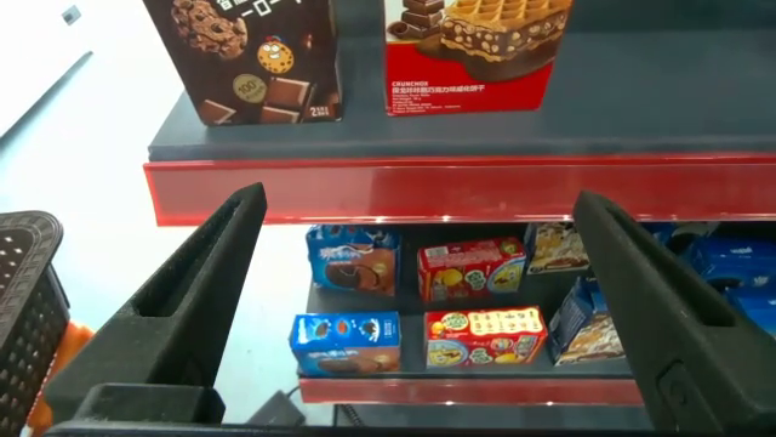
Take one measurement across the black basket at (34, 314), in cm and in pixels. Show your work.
Physical span ≈ 13.7 cm
Endpoints: (34, 211), (34, 401)
Apparent span = 401 − 211 = 190 px
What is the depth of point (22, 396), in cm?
25.9
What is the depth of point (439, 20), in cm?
19.9
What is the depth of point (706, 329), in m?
0.077
